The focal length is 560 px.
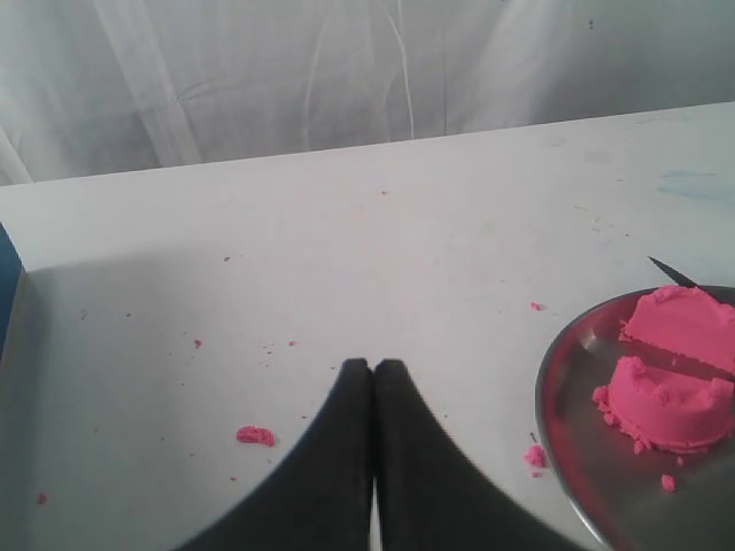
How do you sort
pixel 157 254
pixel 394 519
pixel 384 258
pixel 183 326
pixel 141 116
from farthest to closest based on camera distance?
1. pixel 141 116
2. pixel 157 254
3. pixel 384 258
4. pixel 183 326
5. pixel 394 519

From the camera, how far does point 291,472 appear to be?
76 millimetres

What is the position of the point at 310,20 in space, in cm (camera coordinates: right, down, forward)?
(-6.9, -28.9, 71.5)

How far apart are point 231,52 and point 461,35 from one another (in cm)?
29.8

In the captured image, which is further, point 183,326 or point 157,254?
point 157,254

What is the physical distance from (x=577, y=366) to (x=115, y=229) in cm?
48.2

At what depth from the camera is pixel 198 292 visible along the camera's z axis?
50.7cm

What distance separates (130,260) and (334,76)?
0.366 metres

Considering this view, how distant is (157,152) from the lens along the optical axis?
0.810 metres

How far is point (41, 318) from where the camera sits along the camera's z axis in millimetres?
497

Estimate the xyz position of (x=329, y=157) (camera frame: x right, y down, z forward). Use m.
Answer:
(-0.046, -0.116, 0.711)

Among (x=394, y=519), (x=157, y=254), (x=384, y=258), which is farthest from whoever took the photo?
(x=157, y=254)

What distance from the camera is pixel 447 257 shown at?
514 mm

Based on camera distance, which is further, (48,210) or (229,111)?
(229,111)

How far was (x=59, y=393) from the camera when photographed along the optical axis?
16.61 inches

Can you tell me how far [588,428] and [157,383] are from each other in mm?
300

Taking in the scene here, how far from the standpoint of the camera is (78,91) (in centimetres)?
75.1

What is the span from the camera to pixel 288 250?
54.9 centimetres

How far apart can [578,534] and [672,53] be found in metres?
0.687

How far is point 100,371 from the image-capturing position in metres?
0.437

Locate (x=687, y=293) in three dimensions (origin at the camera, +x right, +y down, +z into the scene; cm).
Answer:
(22.1, 3.0, 39.3)

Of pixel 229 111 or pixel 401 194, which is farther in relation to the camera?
pixel 229 111

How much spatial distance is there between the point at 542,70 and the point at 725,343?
0.497 meters
